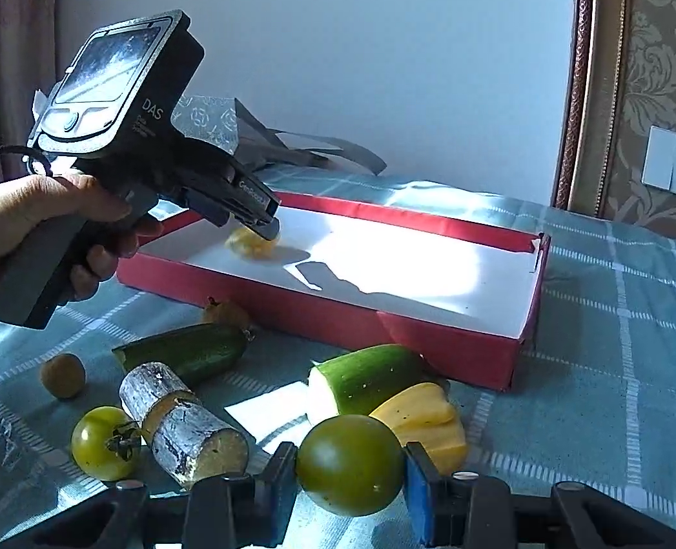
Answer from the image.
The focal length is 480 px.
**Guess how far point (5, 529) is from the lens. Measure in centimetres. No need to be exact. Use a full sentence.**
Measured from the camera, point (5, 529) is 16 centimetres away.

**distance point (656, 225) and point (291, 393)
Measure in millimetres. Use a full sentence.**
Going straight from point (656, 225) to point (291, 393) covers 631 millimetres.

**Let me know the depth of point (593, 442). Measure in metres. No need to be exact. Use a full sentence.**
From the viewpoint of this photo, point (593, 442) is 0.22 metres away.

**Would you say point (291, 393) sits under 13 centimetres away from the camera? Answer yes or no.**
No.

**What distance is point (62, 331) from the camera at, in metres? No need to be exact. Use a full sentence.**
Relative to the camera, point (62, 331) sits at a depth of 0.31 metres.

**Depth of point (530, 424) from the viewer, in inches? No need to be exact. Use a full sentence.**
Point (530, 424) sits 9 inches from the camera.

